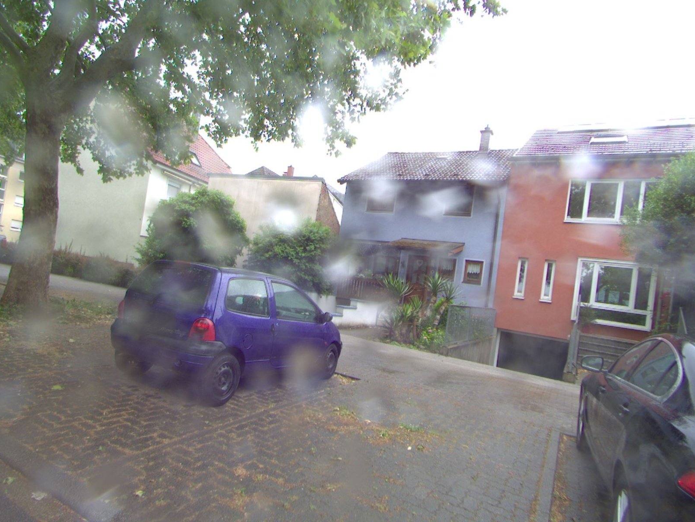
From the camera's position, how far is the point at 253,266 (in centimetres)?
1805

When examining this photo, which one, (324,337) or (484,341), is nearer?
(324,337)

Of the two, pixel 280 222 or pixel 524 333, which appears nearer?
pixel 524 333

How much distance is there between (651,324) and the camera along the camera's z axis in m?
13.9

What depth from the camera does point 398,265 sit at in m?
19.8

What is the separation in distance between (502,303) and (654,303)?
4.48 m

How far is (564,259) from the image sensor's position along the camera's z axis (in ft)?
50.4

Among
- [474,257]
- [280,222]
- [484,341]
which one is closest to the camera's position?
[484,341]

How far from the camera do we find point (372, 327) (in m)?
15.3

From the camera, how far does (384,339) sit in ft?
39.9

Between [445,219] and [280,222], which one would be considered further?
[280,222]

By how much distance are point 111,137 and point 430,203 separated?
38.6 feet

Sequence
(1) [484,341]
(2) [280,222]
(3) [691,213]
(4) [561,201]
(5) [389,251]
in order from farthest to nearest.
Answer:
(5) [389,251] → (2) [280,222] → (4) [561,201] → (1) [484,341] → (3) [691,213]

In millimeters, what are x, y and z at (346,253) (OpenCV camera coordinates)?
(-79, -306, 19880)

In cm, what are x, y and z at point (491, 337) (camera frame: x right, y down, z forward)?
(507, 261, 1532)

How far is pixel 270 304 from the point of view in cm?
520

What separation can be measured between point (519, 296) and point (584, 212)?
3.50 meters

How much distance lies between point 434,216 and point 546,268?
456 centimetres

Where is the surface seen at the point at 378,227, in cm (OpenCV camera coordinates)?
(134, -140, 1885)

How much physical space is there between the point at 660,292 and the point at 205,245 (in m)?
16.0

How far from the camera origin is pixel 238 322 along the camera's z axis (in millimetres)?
4572

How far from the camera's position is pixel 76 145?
12099mm

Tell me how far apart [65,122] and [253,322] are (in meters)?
6.11
